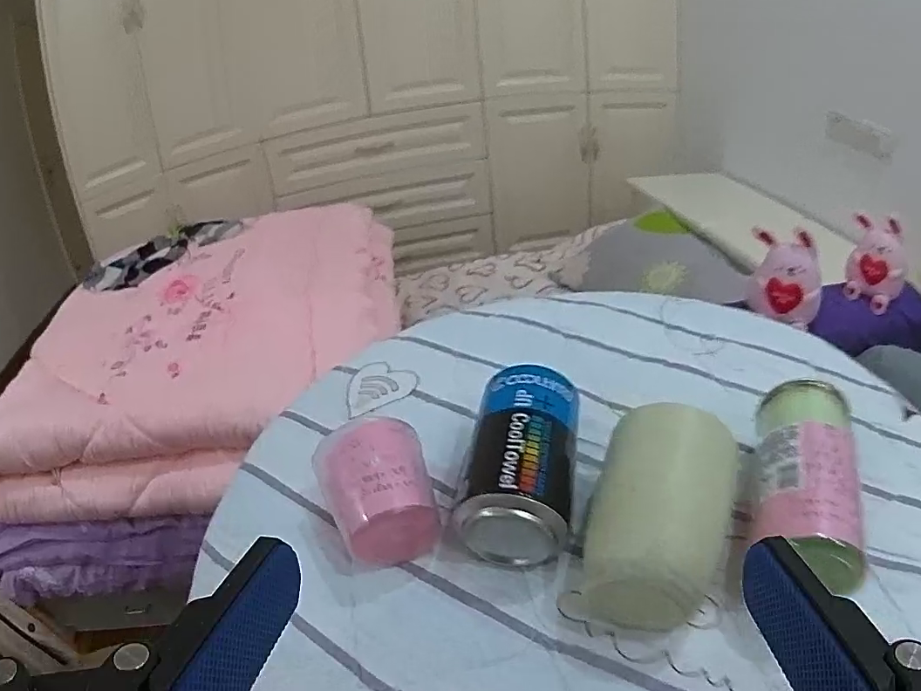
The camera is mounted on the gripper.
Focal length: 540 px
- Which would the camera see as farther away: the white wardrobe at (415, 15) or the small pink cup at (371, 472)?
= white wardrobe
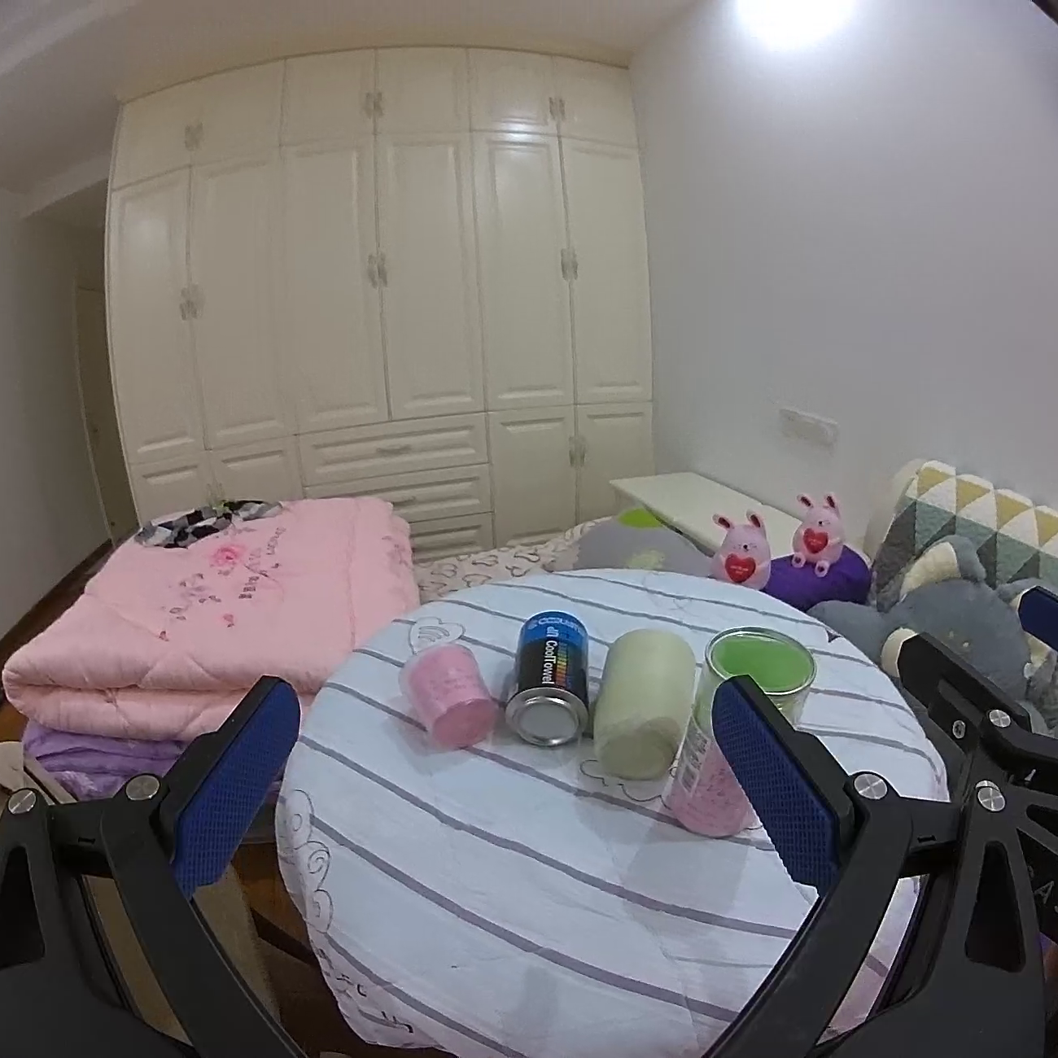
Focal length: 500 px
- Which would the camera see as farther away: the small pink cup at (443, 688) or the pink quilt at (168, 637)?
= pink quilt
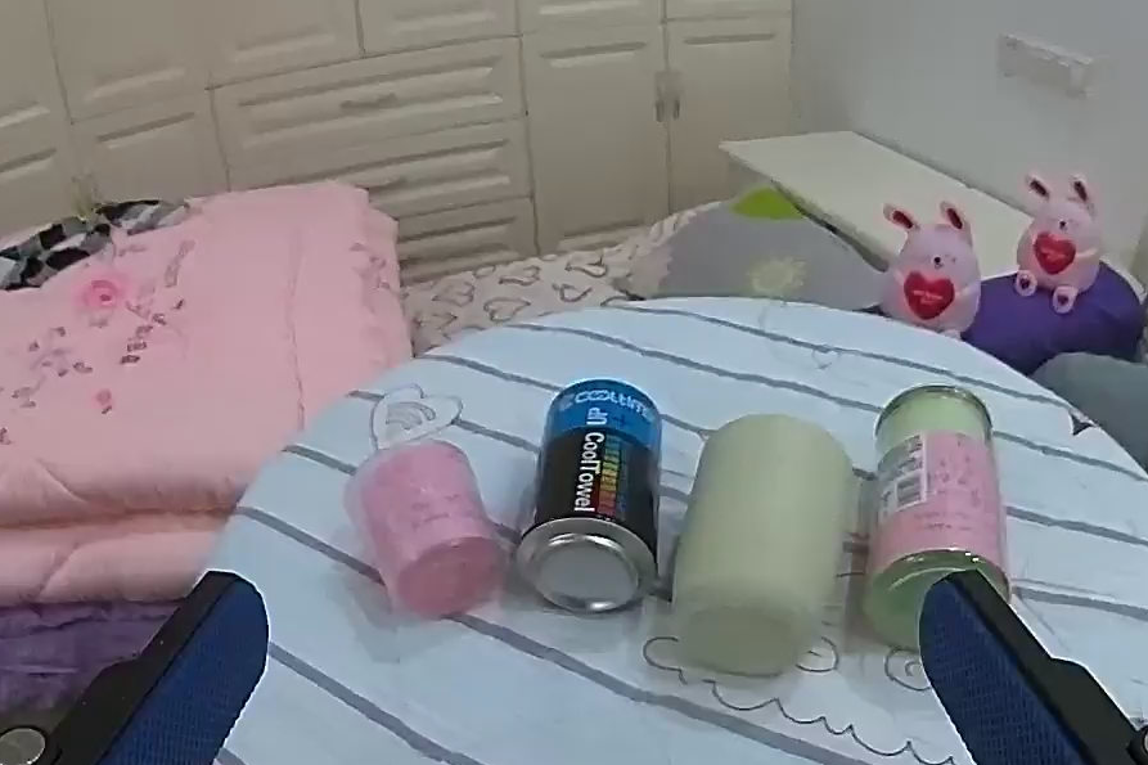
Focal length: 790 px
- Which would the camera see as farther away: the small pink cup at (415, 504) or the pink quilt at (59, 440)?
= pink quilt
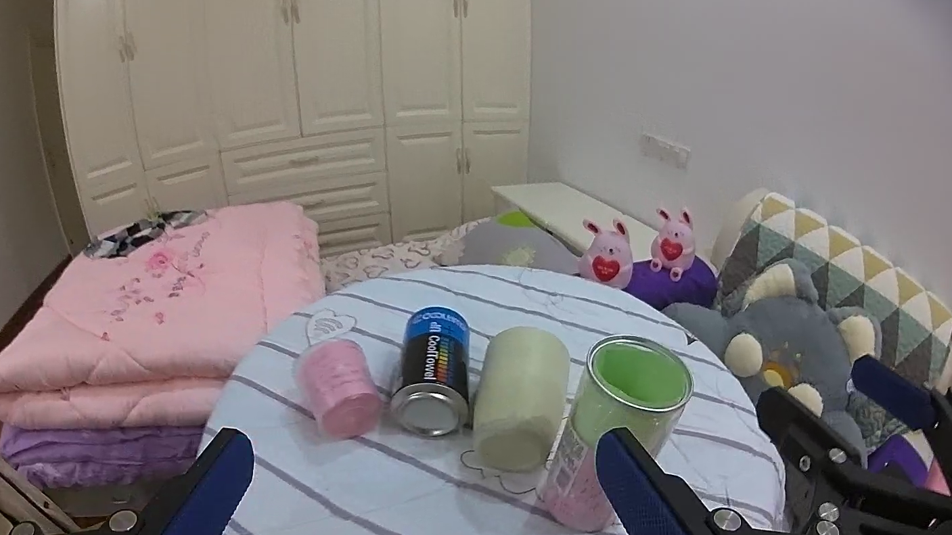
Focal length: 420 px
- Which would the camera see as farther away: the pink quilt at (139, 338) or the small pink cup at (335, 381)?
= pink quilt
